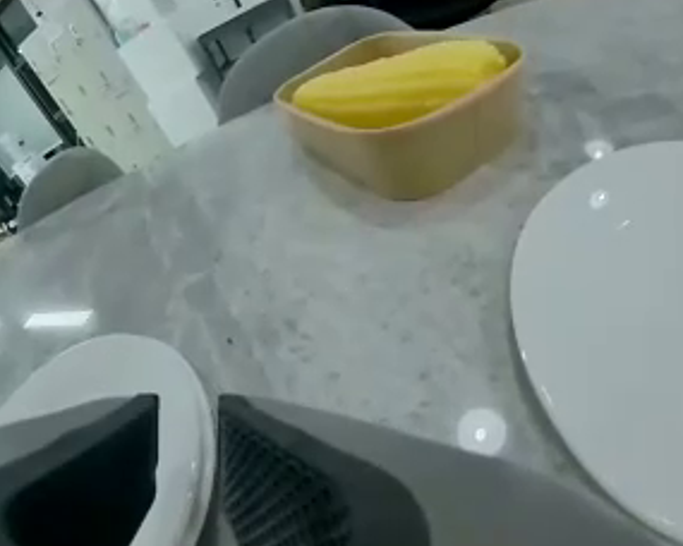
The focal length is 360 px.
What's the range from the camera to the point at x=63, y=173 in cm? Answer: 44.7
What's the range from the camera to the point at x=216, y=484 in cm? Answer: 12.2
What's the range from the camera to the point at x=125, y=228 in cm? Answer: 29.9
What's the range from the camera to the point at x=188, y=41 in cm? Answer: 230.6
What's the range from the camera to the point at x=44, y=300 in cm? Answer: 25.4
